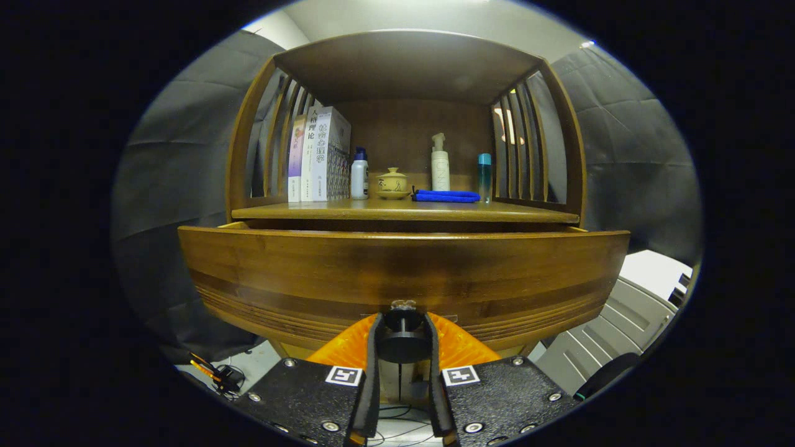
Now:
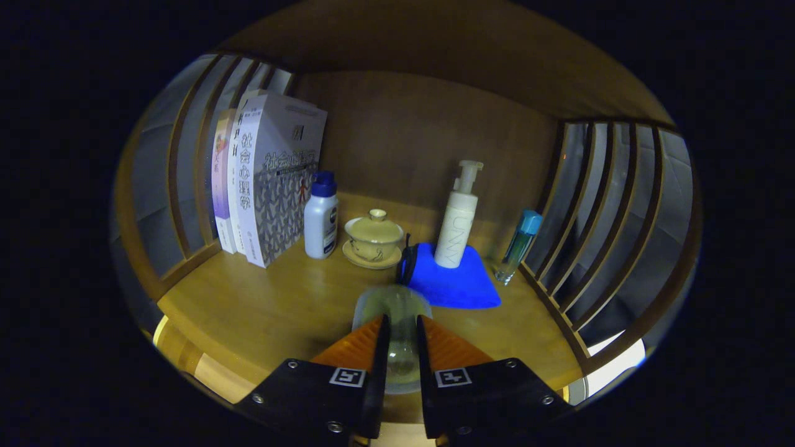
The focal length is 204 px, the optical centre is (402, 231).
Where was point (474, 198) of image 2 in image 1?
[446, 152]
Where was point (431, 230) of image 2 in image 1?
[426, 183]
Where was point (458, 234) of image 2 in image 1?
[442, 172]
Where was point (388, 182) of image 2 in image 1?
[394, 161]
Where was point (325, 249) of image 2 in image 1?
[364, 191]
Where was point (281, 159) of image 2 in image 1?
[336, 143]
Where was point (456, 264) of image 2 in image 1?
[446, 190]
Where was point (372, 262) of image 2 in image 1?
[395, 192]
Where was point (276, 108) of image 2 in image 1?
[335, 115]
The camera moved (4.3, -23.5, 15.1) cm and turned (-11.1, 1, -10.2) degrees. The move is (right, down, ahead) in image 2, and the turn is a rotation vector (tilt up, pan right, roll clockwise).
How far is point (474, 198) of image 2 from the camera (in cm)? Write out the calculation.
Match in image 1: (446, 152)
Lens distortion: too large to triangulate
Depth by eye ≈ 26.7 cm
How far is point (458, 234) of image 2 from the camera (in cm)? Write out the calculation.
Match in image 1: (442, 172)
Lens distortion: too large to triangulate
Depth by eye ≈ 28.2 cm
